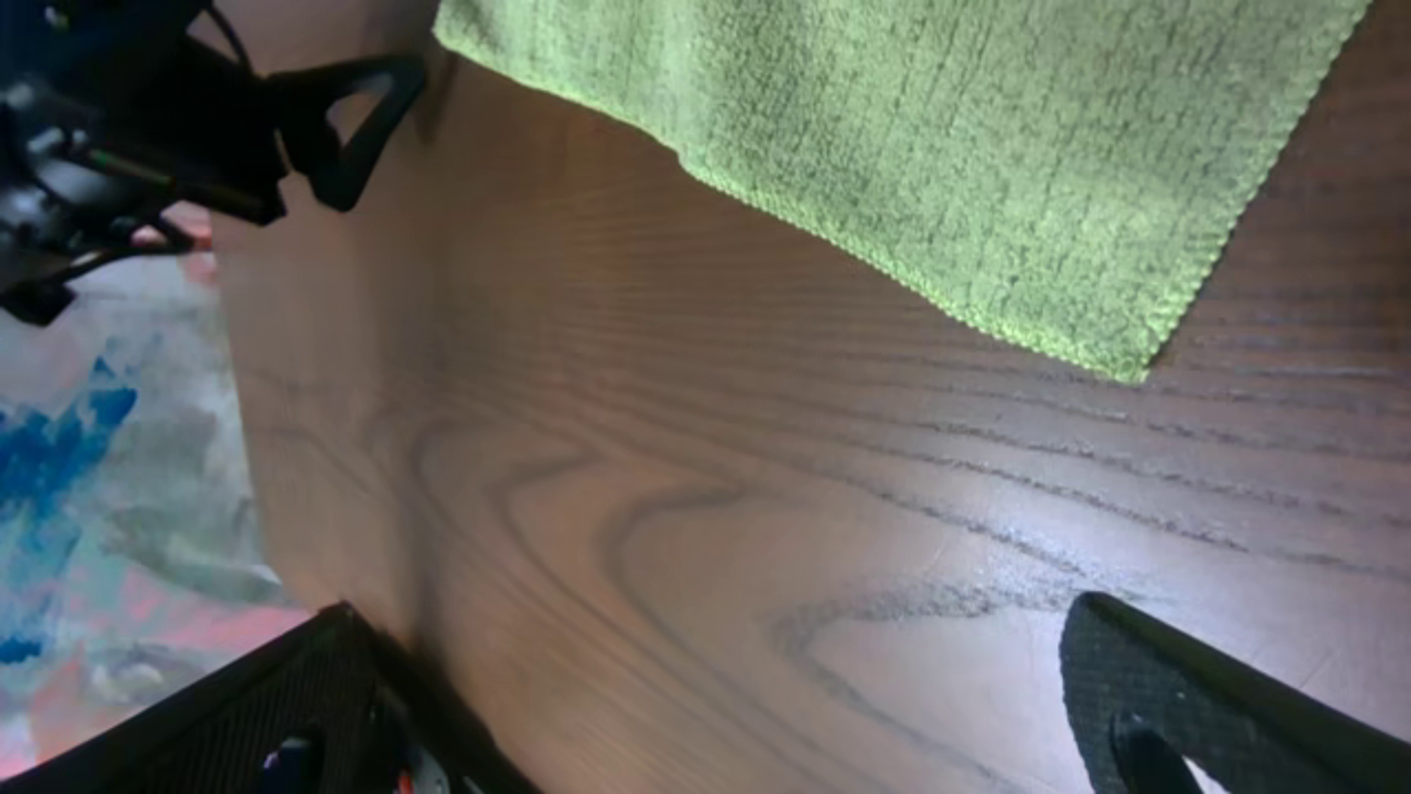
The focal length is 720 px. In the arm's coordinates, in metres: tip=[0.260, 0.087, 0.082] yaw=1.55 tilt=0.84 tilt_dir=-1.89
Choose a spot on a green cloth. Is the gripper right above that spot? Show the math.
Green cloth: at (1021, 146)
Where the gripper would land: (1015, 490)
Offset right in the picture ≈ -0.006 m
Offset up in the picture ≈ 0.074 m
Picture right, in the arm's axes = (cos(yaw), sin(yaw)) = (cos(1.55), sin(1.55)) = (0.021, 1.000)
Picture up, in the arm's axes = (-sin(yaw), cos(yaw)) = (-1.000, 0.021)
Move = offset right × picture right + offset up × picture up = -0.006 × (0.021, 1.000) + 0.074 × (-1.000, 0.021) = (-0.074, -0.004) m
New position = tip + move = (0.260, 0.087) + (-0.074, -0.004) = (0.186, 0.083) m
Distance to move = √((-0.074)² + (-0.004)²) = 0.074 m
Lined up (within 0.02 m)? 0.074 ≥ 0.02, so no
